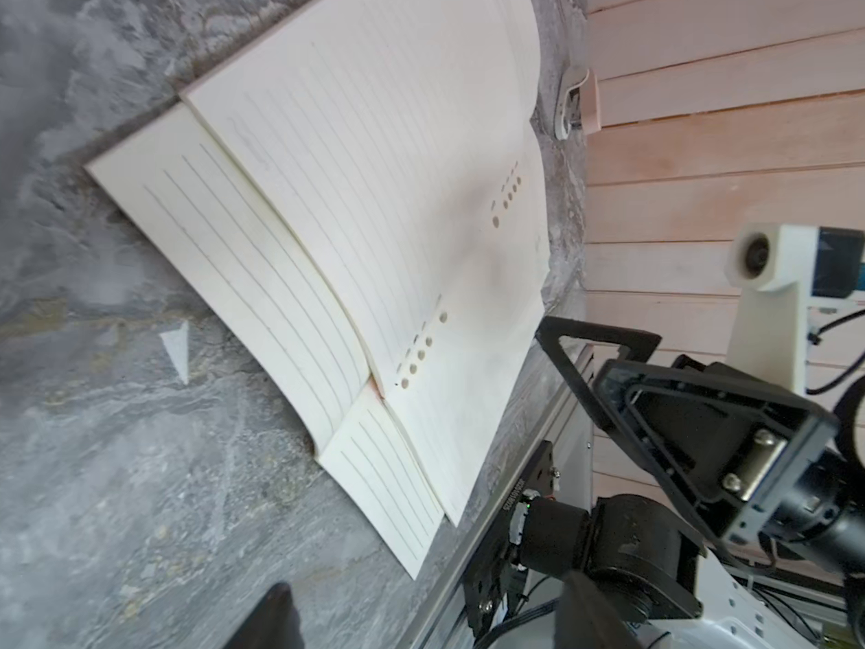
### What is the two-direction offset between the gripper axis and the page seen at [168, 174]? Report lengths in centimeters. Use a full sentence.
The end effector points straight at the page seen at [168, 174] after shifting 8.0 cm left and 6.5 cm up.

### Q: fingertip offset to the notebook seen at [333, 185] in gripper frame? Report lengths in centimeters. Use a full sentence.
In gripper coordinates, the offset from the fingertips to the notebook seen at [333, 185] is 4.0 cm left, 5.3 cm up and 13.5 cm forward.

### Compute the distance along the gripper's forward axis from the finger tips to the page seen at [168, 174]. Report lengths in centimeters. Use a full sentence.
The approach-axis offset between the TCP and the page seen at [168, 174] is 8.5 cm.

